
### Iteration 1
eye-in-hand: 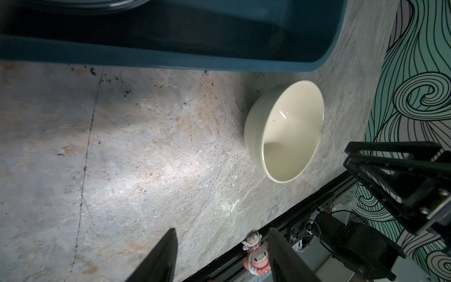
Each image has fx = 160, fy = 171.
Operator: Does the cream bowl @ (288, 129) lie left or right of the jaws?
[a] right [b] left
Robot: a
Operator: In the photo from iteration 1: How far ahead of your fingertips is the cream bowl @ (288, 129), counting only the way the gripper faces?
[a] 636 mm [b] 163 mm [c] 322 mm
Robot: b

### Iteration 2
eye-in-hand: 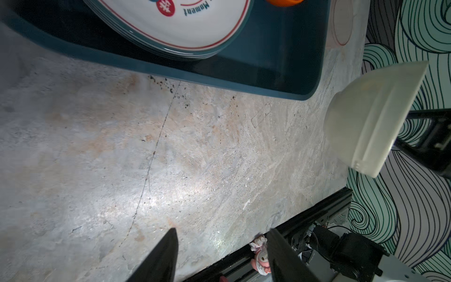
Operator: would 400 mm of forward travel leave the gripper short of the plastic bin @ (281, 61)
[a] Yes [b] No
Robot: b

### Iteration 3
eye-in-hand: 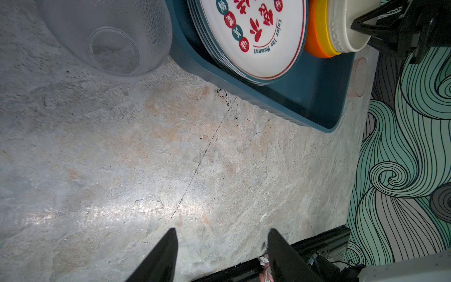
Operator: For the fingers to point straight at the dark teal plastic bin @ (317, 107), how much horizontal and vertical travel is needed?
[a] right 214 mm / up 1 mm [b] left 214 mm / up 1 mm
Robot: a
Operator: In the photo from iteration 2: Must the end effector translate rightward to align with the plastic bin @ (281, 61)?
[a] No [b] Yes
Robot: b
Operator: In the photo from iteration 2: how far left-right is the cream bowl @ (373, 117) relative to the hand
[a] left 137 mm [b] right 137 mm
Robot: b
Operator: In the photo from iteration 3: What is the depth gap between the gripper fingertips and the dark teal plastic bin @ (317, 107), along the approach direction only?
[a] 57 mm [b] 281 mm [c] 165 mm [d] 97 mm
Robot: b
